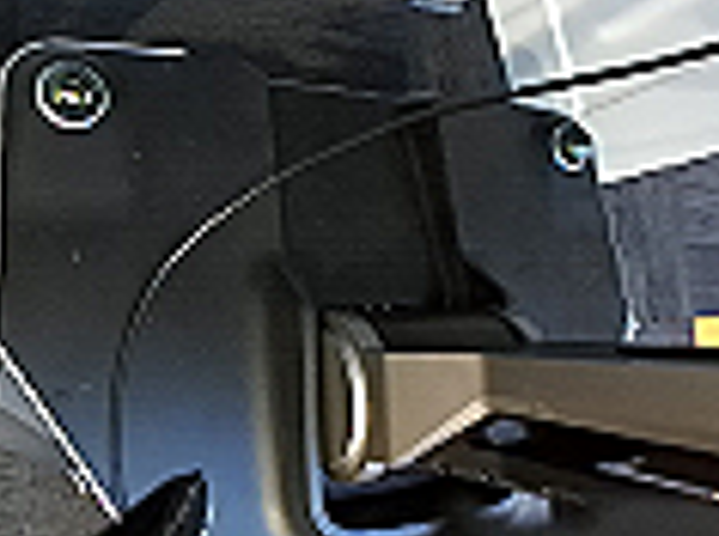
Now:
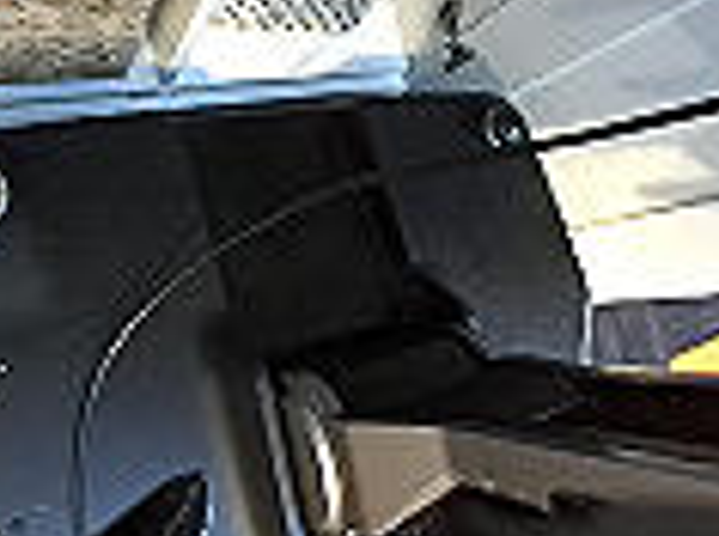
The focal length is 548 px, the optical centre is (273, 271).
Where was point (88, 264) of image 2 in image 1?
[165, 183]
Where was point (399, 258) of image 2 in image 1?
[448, 248]
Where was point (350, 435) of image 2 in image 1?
[387, 362]
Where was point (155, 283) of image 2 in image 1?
[221, 213]
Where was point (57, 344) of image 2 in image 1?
[126, 246]
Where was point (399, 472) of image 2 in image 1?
[431, 399]
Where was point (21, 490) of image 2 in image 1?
[70, 367]
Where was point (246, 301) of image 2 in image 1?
[299, 253]
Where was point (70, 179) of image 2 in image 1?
[162, 105]
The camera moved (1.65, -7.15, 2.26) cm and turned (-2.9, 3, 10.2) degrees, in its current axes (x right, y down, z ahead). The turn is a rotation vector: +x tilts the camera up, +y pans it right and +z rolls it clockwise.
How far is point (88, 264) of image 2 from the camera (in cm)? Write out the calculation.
Same point in image 1: (165, 183)
Lens distortion: small
Without the rotation = (165, 183) rotated by (2.9, -3, -10.2) degrees = (117, 177)
Shift in y = 177 - 264 = -87 px
Pixels from centre = 177 - 271 = -94 px
Depth = (focal length * move down - pixels from centre * move ahead) / shift = (548 * (-7.15) - (-94) * 2.26) / (-87) = (-3918.2 - (-212.44)) / (-87) = -3705.76 / (-87) = 42.6 cm
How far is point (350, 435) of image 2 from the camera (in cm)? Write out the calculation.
Same point in image 1: (387, 362)
Lens distortion: small
Without the rotation = (387, 362) rotated by (2.9, -3, -10.2) degrees = (368, 314)
Shift in y = 314 - 435 = -121 px
Pixels from centre = 314 - 271 = 43 px
Depth = (focal length * move down - pixels from centre * move ahead) / shift = (548 * (-7.15) - 43 * 2.26) / (-121) = (-3918.2 - 97.18) / (-121) = -4015.38 / (-121) = 33.2 cm
